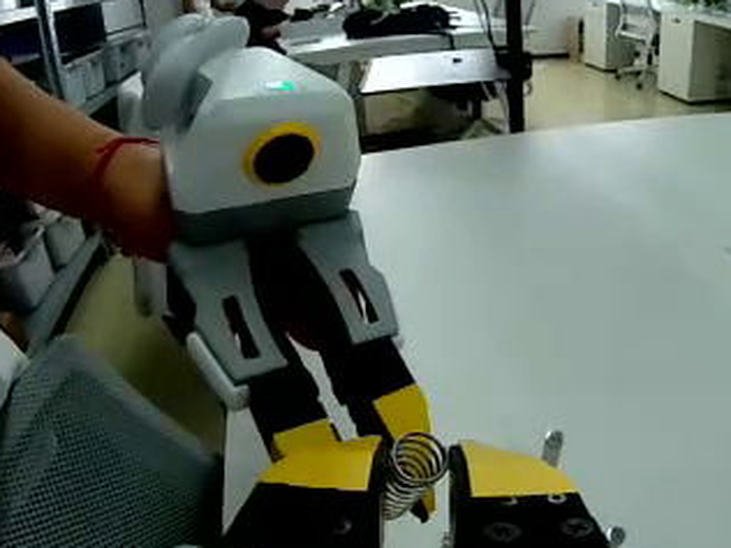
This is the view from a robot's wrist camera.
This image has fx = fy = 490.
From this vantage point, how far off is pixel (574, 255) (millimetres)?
I'd estimate 516 millimetres.
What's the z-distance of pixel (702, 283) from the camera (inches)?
It's 17.4 inches away.
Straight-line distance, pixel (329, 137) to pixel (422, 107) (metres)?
approx 3.047 metres
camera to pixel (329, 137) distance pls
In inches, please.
Around 6.3 inches.
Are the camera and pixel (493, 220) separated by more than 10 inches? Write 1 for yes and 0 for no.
1
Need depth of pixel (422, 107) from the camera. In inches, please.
It's roughly 118.4 inches from the lens.
